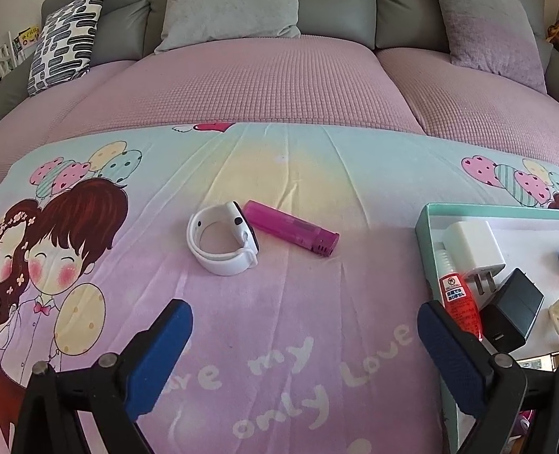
1. Is distance camera to point 273,306 smaller than 30 centimeters? Answer yes or no.
Yes.
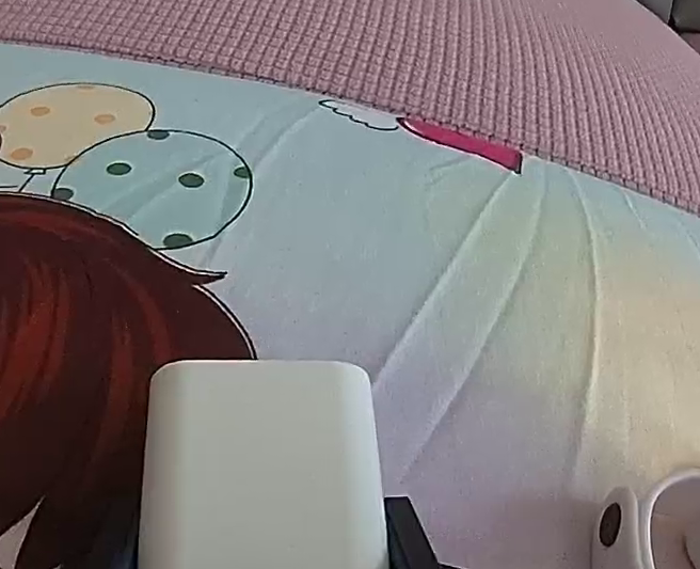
2. Is distance camera to point 27,353 smaller than 31 centimeters? Answer yes or no.
Yes.
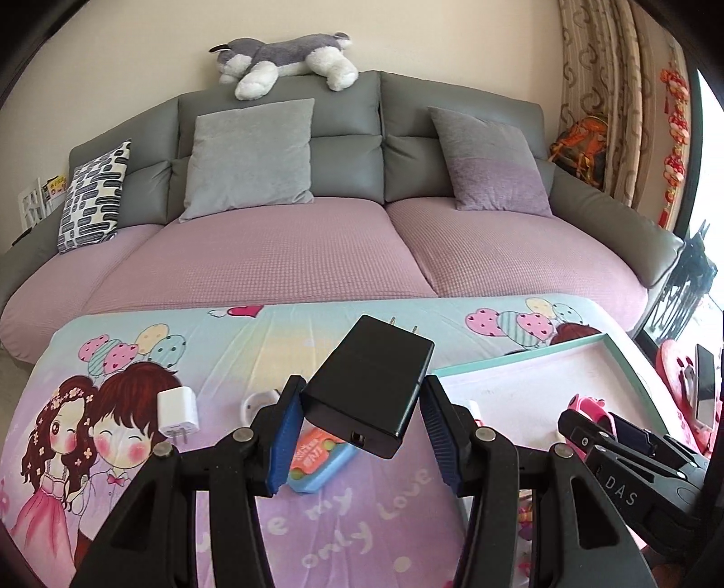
3. Is distance camera to the black wall charger near 369,391 smaller than 25 centimeters? Answer yes or no.
Yes.
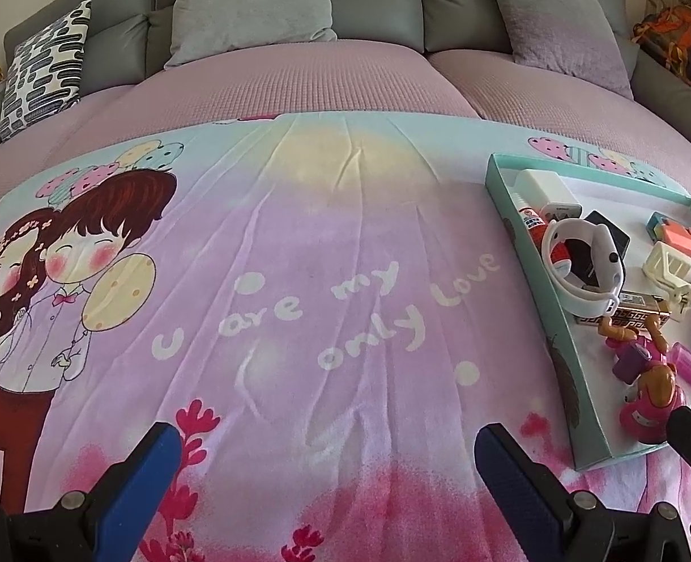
4. Is distance camera to the cartoon blanket near 305,300 smaller than 9 centimeters? Answer yes or no.
No.
